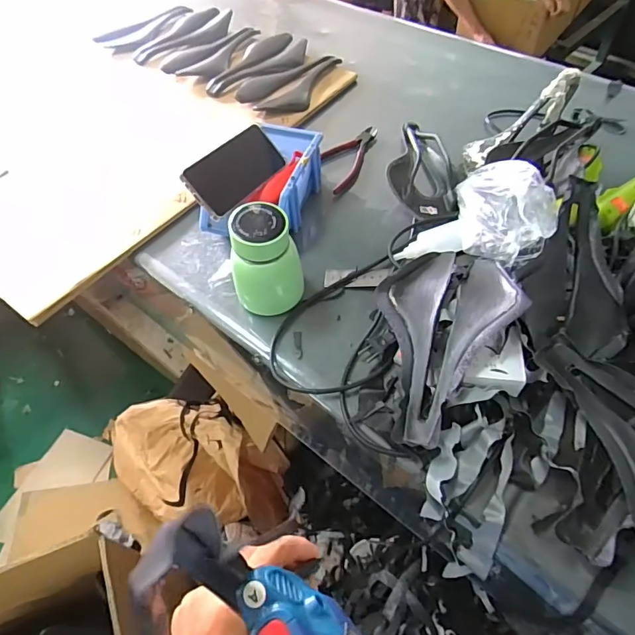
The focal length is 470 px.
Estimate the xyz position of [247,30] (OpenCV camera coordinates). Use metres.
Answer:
(-0.148, -0.607, 0.986)

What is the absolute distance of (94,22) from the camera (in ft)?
3.412

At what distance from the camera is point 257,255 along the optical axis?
0.504 metres

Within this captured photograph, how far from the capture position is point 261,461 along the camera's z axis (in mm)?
1058

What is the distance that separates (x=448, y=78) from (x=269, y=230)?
0.596 meters

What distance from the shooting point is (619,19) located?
2.057 m

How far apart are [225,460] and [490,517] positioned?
2.143 feet

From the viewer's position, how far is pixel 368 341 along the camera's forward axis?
523 mm

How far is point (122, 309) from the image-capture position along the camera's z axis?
144.7 centimetres

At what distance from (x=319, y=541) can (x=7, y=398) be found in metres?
1.146

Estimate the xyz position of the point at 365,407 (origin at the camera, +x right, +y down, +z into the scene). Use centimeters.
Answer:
(5.0, 9.5, 49.0)

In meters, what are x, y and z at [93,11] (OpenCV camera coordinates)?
(-0.517, -0.705, 1.075)

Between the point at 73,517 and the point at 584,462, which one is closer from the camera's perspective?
the point at 584,462

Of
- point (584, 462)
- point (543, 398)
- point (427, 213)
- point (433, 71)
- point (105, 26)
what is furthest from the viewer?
point (105, 26)

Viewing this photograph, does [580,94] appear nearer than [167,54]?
Yes

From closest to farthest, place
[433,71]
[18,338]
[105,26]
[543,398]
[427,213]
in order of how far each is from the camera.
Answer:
[543,398] → [427,213] → [433,71] → [105,26] → [18,338]

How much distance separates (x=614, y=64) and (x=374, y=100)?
1.990 m

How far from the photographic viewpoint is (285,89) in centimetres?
83.6

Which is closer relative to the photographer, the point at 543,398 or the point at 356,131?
the point at 543,398

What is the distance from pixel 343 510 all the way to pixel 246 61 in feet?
3.089

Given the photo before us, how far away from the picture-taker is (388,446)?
0.466m

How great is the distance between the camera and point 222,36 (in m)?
0.973

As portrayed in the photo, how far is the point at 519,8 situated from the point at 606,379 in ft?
5.534
